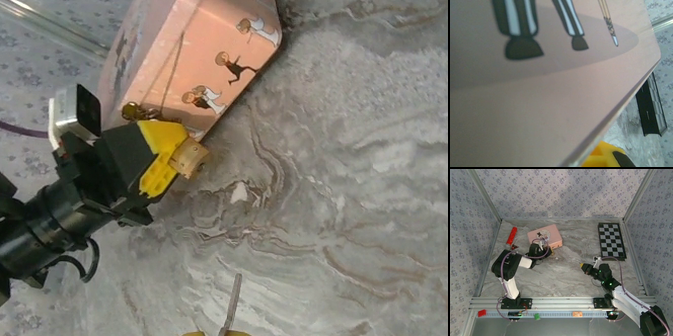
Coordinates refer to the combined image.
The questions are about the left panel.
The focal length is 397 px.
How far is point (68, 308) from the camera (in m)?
0.636
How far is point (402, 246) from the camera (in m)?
0.185
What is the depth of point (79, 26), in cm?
83.6
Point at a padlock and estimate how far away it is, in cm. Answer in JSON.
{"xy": [191, 156], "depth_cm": 33.2}
